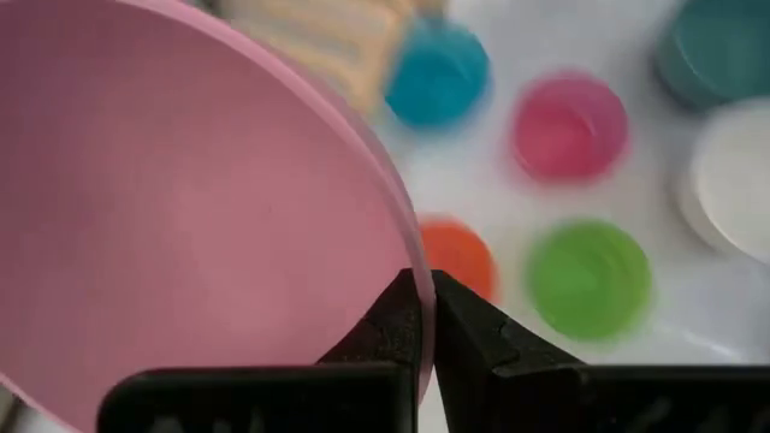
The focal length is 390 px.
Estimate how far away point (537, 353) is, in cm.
6.2
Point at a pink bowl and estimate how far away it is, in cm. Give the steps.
Position in the image: (570, 119)
Endpoints: (513, 126), (627, 126)
Apparent size = 627 - 513 = 114 px
Actual size ≈ 11.6 cm
Distance = focal length × actual size / apparent size = 390 × 11.6 / 114 = 39.7 cm
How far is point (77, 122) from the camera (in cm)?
11.9
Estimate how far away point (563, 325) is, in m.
0.401
